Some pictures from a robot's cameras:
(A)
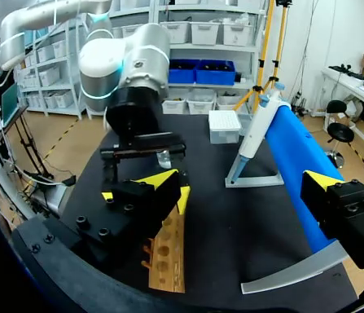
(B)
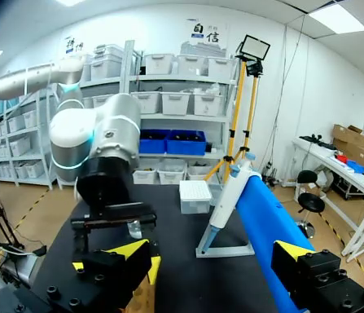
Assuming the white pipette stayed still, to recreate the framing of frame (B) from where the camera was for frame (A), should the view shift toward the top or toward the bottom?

Toward the top

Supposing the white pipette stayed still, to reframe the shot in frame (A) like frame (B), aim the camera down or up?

Up

